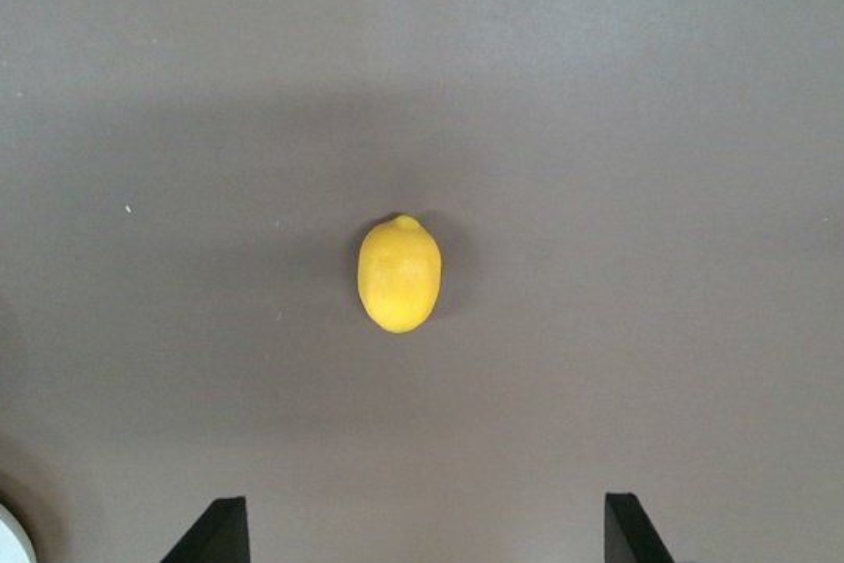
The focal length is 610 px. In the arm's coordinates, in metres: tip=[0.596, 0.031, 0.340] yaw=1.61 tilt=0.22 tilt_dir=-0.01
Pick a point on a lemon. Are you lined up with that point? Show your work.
Lemon: at (397, 255)
Going straight down, the gripper lands at: (453, 220)
Offset right in the picture ≈ -0.040 m
Offset up in the picture ≈ -0.015 m
Picture right, in the arm's axes = (cos(yaw), sin(yaw)) = (cos(1.61), sin(1.61)) = (-0.039, 0.999)
Picture up, in the arm's axes = (-sin(yaw), cos(yaw)) = (-0.999, -0.039)
Move = offset right × picture right + offset up × picture up = -0.040 × (-0.039, 0.999) + (-0.015) × (-0.999, -0.039) = (0.017, -0.039) m
New position = tip + move = (0.596, 0.031) + (0.017, -0.039) = (0.613, -0.008) m
Length of the move = √(0.017² + (-0.039)²) = 0.043 m
Lined up (within 0.02 m)? 0.043 ≥ 0.02, so no
